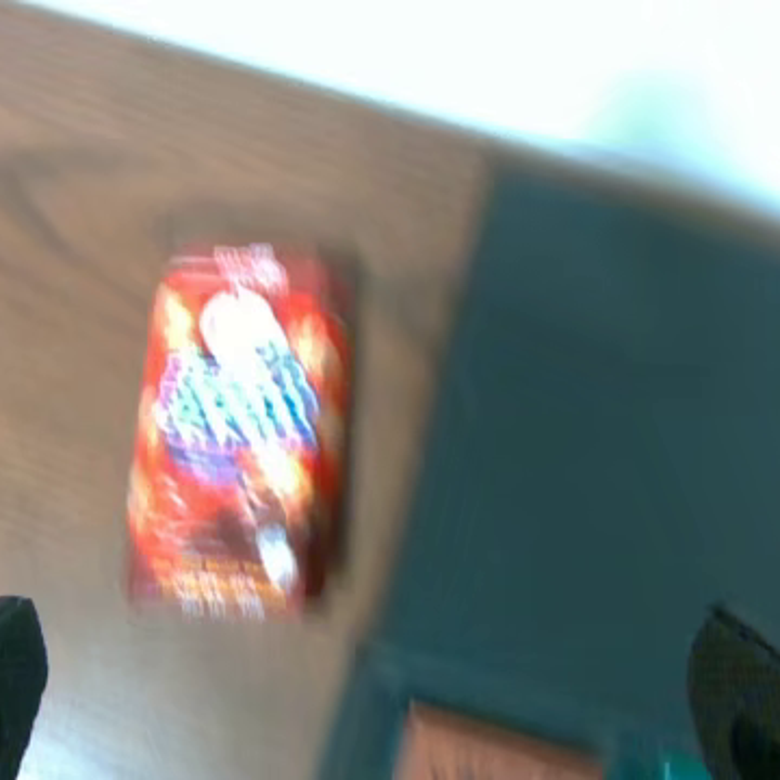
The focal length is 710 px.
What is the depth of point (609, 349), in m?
0.331
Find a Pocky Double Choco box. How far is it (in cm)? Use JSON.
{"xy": [237, 475], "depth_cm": 26.8}
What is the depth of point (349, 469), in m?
0.313
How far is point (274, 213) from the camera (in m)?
0.344
